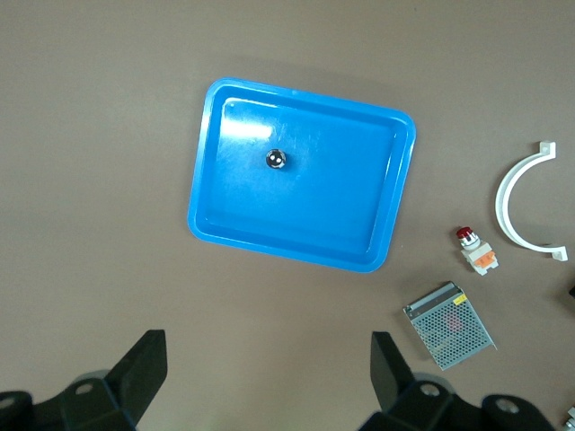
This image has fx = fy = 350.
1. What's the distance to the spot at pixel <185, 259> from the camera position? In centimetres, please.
roughly 61.4 centimetres
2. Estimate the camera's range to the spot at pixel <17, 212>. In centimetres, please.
roughly 61.0 centimetres
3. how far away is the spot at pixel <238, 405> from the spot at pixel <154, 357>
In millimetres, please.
roughly 598 millimetres
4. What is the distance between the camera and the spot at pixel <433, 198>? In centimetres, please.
roughly 58.4 centimetres
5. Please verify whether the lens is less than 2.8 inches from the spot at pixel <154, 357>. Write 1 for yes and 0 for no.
0
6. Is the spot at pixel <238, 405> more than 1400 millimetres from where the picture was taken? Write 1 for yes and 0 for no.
0
